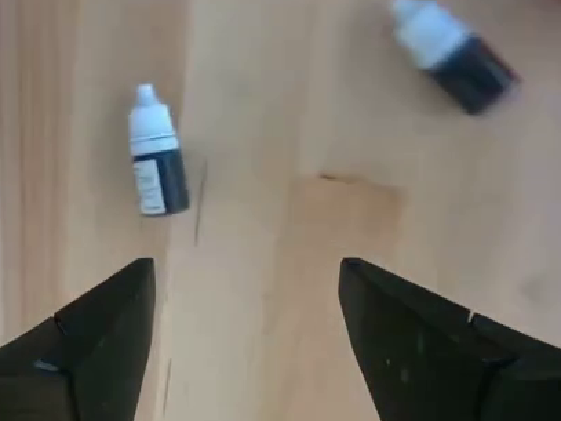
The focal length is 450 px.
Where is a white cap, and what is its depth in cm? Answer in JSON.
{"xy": [432, 33], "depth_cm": 14.8}
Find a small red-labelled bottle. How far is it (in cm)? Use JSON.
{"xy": [451, 54], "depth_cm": 14.8}
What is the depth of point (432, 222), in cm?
17.3
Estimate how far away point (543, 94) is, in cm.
16.1
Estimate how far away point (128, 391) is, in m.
0.08
